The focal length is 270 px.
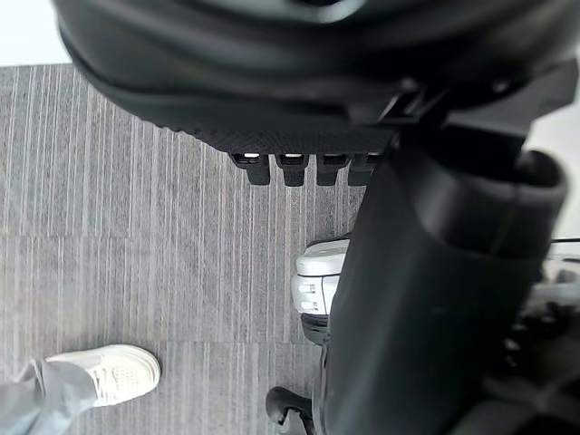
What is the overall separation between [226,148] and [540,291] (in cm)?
13.3

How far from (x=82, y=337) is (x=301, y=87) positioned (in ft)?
2.731

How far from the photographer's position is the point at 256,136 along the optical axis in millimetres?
68

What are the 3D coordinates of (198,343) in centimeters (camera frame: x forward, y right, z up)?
(63.1, -24.1, -26.2)

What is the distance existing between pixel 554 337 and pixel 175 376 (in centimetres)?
73.1

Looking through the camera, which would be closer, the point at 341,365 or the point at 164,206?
the point at 341,365

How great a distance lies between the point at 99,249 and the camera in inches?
25.26

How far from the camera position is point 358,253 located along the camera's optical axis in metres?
0.068

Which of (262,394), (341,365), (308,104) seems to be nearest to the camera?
(308,104)

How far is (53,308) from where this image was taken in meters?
0.639

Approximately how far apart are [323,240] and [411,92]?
0.586 metres

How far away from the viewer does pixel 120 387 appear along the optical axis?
57.2cm

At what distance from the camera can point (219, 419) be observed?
2.043 feet

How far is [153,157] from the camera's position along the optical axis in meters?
0.648

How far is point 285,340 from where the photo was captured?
0.627m

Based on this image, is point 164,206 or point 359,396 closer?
point 359,396

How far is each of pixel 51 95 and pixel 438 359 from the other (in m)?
0.952

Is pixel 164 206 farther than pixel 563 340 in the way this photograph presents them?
Yes

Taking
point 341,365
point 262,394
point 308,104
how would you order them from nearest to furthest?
point 308,104 < point 341,365 < point 262,394

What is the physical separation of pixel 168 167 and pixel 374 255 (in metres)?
0.693

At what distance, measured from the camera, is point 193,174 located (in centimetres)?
64.5

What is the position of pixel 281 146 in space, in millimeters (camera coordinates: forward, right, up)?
(75, -6, 23)

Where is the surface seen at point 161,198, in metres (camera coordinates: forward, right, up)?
(0.644, -0.334, 0.077)
